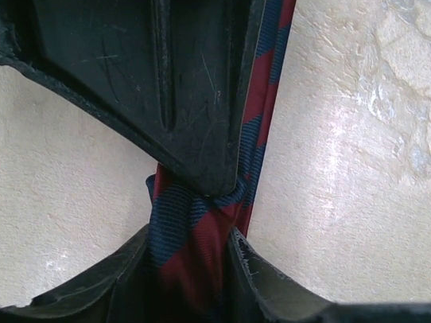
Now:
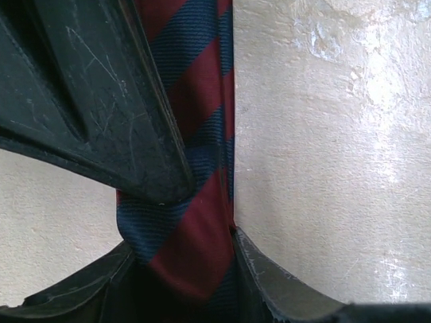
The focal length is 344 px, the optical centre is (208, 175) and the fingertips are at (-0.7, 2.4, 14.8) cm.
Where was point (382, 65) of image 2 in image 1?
[426, 137]
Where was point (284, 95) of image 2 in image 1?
[337, 142]
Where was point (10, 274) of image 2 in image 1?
[10, 258]
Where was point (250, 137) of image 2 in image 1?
[298, 173]
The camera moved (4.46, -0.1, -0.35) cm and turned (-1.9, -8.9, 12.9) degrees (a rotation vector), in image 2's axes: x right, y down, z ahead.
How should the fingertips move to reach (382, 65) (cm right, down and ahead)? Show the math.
In image 1: (426, 137)
Lens distortion: small
Corrected for the turn = (426, 137) rotated by (1.9, 8.9, -12.9) degrees = (493, 60)
Shift in x = 493 − 382 = 111 px
Pixels from centre = 493 − 208 = 285 px
Depth = (focal length × move right − pixels from centre × move ahead) / shift = (344 × 4.46 − 285 × (-0.35)) / 111 = (1534.24 − (-99.75)) / 111 = 1633.99 / 111 = 14.7 cm
Right of the camera = (x − centre x) × depth / focal length = (382 − 208) × 14.7 / 344 = 7.4 cm
Down from the camera = (y − centre y) × depth / focal length = (65 − 175) × 14.7 / 344 = -4.7 cm
Offset = (right, down, depth) − fingertips = (7.4, -4.7, 14.7) − (-0.7, 2.4, 14.8) = (8.1, -7.1, -0.1) cm
Would the fingertips close on that exact spot? no
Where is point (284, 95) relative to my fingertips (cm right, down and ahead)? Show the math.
In image 1: (337, 142)
Lens distortion: small
Corrected for the turn = (337, 142) rotated by (1.9, 8.9, -12.9) degrees = (390, 91)
Shift in x = 390 − 284 = 106 px
Pixels from centre = 390 − 208 = 182 px
Depth = (focal length × move right − pixels from centre × move ahead) / shift = (344 × 4.46 − 182 × (-0.35)) / 106 = (1534.24 − (-63.7)) / 106 = 1597.94 / 106 = 15.1 cm
Right of the camera = (x − centre x) × depth / focal length = (284 − 208) × 15.1 / 344 = 3.3 cm
Down from the camera = (y − centre y) × depth / focal length = (95 − 175) × 15.1 / 344 = -3.5 cm
Offset = (right, down, depth) − fingertips = (3.3, -3.5, 15.1) − (-0.7, 2.4, 14.8) = (4.0, -5.9, 0.3) cm
Would the fingertips close on that exact spot? no
